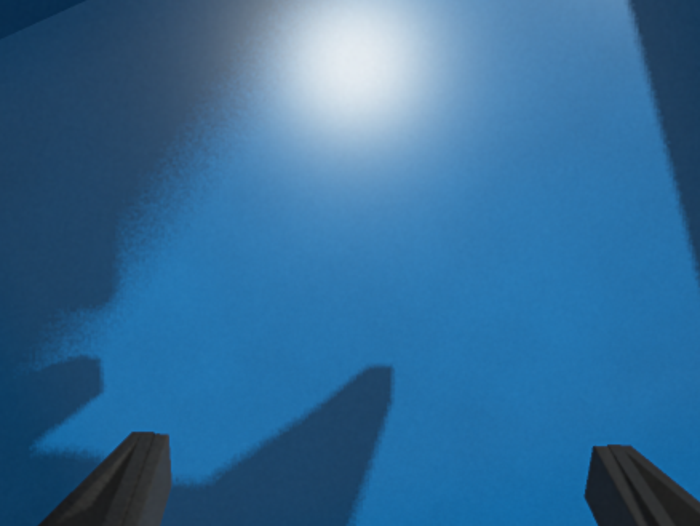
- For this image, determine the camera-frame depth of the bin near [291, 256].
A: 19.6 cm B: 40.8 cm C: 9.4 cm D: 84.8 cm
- A
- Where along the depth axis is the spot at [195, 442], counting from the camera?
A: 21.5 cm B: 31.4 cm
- A
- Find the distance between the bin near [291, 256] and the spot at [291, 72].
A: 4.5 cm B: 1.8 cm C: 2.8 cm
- A
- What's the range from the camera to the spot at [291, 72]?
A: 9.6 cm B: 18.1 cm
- B
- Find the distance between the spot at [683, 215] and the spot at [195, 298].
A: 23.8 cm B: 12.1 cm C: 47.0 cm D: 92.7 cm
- B
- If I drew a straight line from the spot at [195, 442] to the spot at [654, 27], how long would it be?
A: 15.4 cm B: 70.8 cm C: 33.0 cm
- A
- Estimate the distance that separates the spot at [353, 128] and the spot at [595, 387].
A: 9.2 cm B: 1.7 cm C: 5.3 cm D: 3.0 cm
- A
